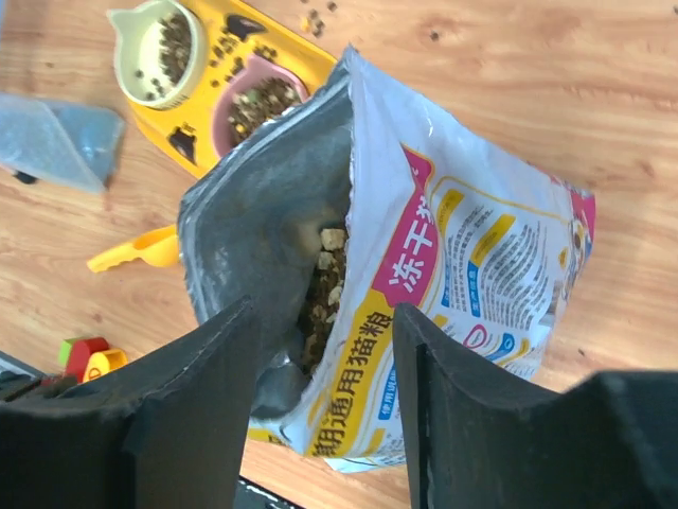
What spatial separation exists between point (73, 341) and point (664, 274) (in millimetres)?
705

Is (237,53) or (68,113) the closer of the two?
(237,53)

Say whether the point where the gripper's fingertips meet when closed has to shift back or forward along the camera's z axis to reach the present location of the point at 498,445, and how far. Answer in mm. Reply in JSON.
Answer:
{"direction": "back", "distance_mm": 96}

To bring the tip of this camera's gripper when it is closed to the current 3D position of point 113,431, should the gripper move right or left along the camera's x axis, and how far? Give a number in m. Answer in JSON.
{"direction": "left", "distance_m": 0.024}

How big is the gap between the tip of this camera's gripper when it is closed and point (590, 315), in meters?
0.360

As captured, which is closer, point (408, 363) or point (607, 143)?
point (408, 363)

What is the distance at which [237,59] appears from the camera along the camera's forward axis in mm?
516

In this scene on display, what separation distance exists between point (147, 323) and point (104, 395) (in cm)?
59.7

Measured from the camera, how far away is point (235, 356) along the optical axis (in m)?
0.116

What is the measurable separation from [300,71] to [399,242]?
36.8cm

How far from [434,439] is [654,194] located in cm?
42.0

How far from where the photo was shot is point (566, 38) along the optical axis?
1.407 feet

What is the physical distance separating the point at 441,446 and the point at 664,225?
1.378ft

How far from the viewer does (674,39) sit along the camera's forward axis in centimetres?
39.5

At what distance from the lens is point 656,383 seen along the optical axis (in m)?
0.034

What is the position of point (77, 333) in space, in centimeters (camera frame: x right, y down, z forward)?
(-38.6, 11.7, 67.3)

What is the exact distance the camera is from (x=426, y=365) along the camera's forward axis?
94 millimetres

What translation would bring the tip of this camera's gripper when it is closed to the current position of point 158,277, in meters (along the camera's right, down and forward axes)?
(-0.239, 0.014, 0.466)

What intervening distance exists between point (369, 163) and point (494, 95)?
0.346 metres

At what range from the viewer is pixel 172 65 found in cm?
56.0

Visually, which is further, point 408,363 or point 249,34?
point 249,34

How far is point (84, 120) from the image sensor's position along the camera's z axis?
0.603 meters

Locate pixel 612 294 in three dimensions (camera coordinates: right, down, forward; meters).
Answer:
(0.251, 0.036, 0.411)

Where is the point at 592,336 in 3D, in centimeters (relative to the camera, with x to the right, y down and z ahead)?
(23.5, 7.6, 41.6)

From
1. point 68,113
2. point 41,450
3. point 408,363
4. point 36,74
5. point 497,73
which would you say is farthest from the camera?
point 36,74

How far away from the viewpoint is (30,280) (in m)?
0.715

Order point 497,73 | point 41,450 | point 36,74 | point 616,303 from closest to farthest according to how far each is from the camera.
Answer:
point 41,450 → point 616,303 → point 497,73 → point 36,74
